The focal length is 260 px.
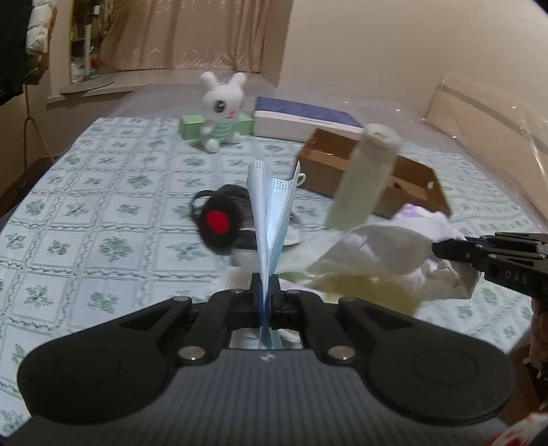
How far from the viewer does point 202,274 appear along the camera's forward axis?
0.301m

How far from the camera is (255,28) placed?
1.609 m

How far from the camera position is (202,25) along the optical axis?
5.156 ft

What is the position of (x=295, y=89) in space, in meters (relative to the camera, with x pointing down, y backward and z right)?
(-0.741, -1.341, 0.165)

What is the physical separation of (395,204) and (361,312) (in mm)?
421

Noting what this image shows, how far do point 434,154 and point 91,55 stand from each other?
2348 millimetres

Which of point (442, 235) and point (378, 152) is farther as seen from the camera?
point (378, 152)

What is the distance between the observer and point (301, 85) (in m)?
1.377

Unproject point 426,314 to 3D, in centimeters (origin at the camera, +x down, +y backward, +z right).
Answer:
(13.7, -29.3, 22.8)

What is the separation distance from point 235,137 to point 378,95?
134.8cm

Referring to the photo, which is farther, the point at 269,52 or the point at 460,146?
the point at 269,52

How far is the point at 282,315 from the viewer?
0.322 feet

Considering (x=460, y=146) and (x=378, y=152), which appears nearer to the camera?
(x=378, y=152)

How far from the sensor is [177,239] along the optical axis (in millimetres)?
339

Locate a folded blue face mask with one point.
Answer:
[271, 213]

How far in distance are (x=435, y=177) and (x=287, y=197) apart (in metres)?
0.536

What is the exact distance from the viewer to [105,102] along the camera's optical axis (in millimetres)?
1156

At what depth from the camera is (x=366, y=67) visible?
1.339 m
